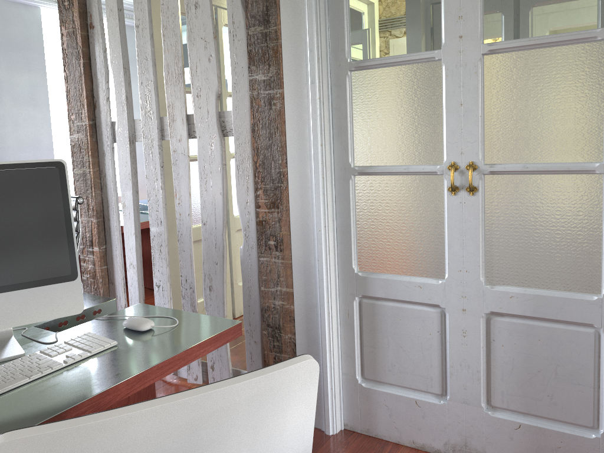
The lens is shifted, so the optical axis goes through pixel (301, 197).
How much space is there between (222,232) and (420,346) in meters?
1.04

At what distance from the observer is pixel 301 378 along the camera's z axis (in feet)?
2.52

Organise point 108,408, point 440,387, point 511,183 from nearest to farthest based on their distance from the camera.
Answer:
point 108,408 < point 511,183 < point 440,387

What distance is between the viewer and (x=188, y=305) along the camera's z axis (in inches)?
105

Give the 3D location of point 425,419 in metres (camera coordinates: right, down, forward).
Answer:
(0.48, 0.87, 2.04)

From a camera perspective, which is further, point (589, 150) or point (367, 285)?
point (367, 285)

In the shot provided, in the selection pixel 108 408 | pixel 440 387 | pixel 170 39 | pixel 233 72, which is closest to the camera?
pixel 108 408

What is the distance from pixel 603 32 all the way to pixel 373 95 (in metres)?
0.78

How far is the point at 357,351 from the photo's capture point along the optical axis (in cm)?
218

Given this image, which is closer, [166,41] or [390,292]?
[390,292]

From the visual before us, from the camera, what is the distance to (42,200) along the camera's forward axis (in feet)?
4.48

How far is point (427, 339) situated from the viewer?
79.4 inches

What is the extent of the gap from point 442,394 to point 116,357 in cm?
129

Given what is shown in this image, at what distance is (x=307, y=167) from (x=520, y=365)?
3.55 feet

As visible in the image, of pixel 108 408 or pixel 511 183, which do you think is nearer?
pixel 108 408

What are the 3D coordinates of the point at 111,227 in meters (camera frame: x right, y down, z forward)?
(-1.06, 0.17, 2.91)

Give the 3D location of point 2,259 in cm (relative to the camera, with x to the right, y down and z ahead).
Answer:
(-75, 16, 130)

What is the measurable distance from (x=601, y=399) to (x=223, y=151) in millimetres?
1764

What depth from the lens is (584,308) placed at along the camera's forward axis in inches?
67.2

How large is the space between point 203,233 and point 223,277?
23cm

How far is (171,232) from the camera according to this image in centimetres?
309

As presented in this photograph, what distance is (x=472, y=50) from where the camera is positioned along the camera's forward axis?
1.80m

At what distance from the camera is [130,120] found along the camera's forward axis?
274 cm
